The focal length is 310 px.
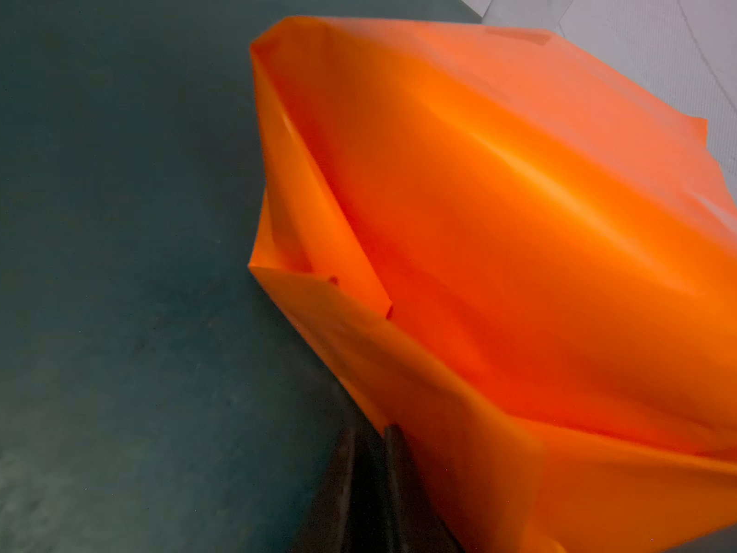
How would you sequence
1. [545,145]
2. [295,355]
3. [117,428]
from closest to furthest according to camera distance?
[545,145]
[117,428]
[295,355]

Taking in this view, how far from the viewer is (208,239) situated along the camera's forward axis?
0.414 ft

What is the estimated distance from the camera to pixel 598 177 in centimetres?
6.5

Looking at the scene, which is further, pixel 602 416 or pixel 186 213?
pixel 186 213

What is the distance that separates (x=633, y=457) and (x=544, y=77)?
0.320 feet

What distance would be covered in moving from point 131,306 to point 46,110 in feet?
0.32

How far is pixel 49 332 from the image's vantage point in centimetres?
9.1

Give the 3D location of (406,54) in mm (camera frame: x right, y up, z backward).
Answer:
(9, 46, -68)

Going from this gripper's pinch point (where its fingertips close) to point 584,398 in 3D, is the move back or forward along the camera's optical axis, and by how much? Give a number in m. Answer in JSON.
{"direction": "back", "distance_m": 0.025}

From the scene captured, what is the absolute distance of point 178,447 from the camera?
0.09 metres

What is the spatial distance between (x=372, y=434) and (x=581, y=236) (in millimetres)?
85

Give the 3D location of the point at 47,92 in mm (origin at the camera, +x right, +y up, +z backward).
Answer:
(-143, 77, -133)

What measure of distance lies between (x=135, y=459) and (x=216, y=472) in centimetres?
2.1

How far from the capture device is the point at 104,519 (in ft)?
0.25

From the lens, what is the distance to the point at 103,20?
6.82 inches

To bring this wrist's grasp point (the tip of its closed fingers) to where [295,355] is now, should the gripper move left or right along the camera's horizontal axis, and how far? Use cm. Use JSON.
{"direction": "left", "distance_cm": 2.5}

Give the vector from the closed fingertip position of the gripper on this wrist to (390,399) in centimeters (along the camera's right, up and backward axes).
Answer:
(0.9, 1.2, -0.1)

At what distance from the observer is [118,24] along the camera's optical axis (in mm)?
177

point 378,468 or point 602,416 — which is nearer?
point 602,416

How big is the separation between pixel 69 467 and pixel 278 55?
0.358 ft

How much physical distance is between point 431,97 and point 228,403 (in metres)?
0.10

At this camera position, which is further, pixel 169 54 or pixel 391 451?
pixel 169 54

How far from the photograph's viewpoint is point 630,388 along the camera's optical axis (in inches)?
2.59

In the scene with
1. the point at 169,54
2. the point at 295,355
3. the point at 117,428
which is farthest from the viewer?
the point at 169,54

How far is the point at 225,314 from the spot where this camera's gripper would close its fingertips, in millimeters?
63

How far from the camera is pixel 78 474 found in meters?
0.08

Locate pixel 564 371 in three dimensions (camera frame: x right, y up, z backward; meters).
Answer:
(0.044, -0.020, -0.071)
